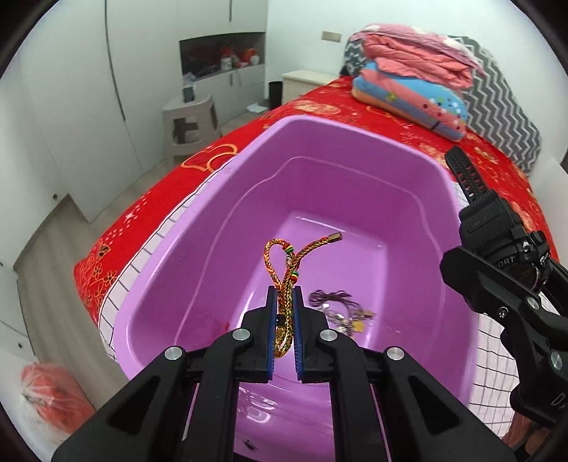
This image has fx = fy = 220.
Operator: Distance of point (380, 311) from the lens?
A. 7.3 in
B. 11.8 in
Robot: B
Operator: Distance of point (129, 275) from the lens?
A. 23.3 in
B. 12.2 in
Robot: B
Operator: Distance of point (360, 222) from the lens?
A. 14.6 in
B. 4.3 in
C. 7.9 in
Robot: A
